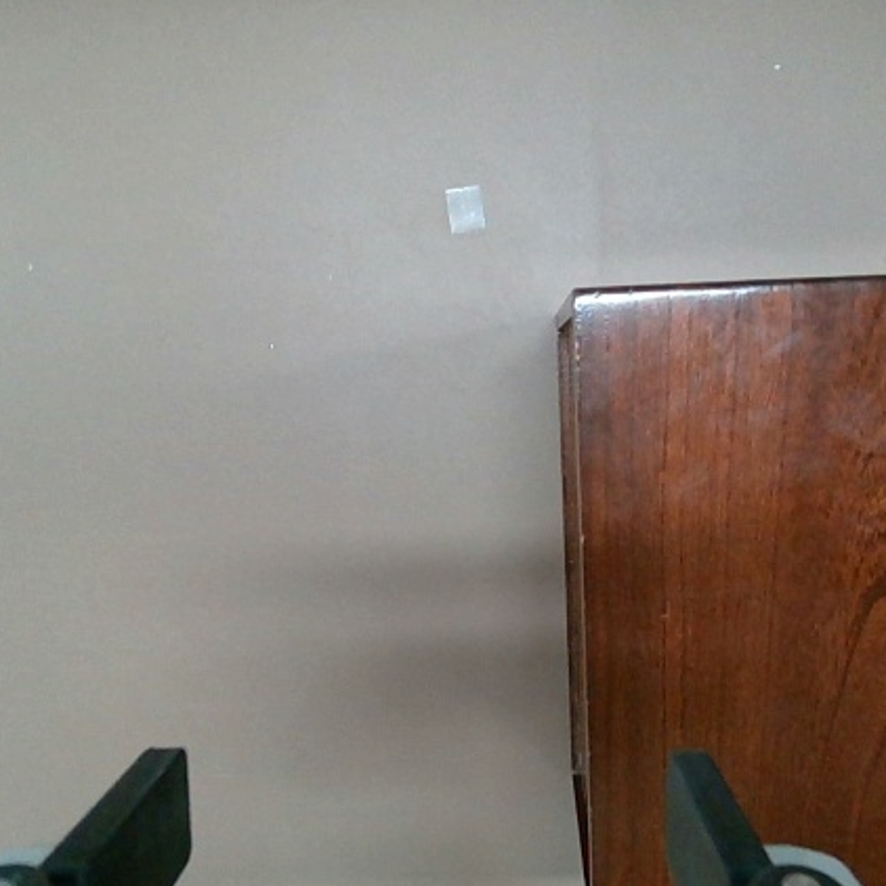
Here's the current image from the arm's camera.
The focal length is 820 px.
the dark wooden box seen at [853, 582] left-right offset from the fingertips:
7in to the right
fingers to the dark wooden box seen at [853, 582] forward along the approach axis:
8in
